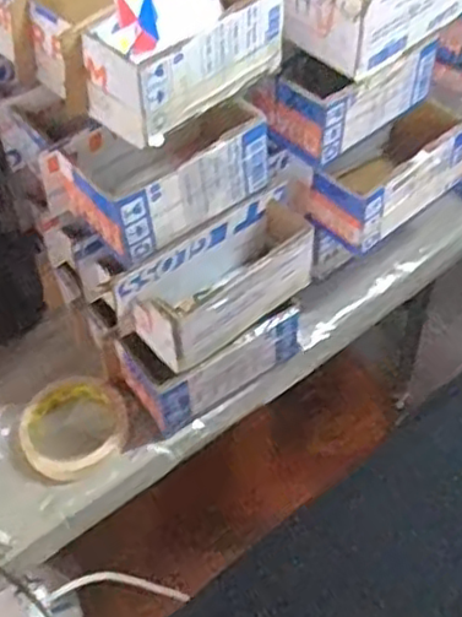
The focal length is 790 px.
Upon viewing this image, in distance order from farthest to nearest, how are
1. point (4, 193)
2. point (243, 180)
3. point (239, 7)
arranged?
1. point (4, 193)
2. point (243, 180)
3. point (239, 7)

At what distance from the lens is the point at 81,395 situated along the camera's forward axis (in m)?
0.753

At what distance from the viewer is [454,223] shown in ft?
2.890

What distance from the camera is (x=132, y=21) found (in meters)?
0.604

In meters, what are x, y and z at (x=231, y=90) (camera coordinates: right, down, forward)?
(0.000, -0.177, 0.632)

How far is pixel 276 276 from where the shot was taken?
671 mm

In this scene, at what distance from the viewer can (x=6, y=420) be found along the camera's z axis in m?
0.749

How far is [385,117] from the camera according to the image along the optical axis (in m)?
0.733

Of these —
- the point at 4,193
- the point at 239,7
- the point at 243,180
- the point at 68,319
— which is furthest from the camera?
the point at 68,319

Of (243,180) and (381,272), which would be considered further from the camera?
(381,272)

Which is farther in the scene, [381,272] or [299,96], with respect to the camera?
[381,272]

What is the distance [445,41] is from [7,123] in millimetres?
409

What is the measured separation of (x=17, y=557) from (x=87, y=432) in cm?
12.8

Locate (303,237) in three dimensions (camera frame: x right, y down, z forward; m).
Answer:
(0.061, -0.060, 0.666)

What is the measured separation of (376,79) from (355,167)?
0.514 ft

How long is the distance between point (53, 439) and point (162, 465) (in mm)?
110

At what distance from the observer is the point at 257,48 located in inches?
24.62

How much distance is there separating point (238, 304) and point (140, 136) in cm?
16.1

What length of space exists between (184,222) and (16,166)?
0.184 m

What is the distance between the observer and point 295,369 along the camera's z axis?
31.14 inches

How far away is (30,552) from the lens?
2.210 ft

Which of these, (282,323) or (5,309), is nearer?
(282,323)

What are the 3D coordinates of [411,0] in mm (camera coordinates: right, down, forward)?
(149, -254, 644)
